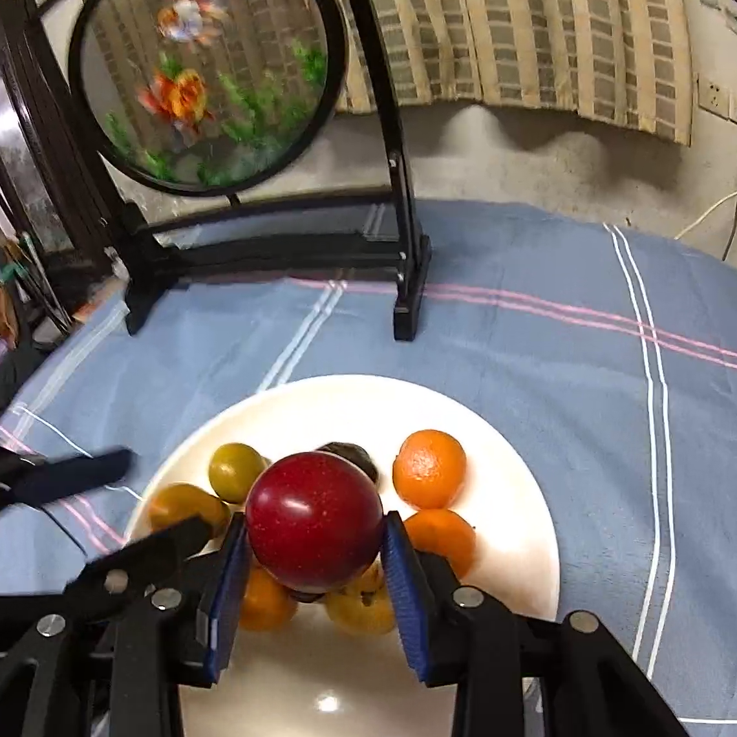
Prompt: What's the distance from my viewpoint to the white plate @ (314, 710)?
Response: 172 mm

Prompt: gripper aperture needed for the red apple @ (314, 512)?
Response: 38 mm

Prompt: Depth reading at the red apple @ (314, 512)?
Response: 98 mm

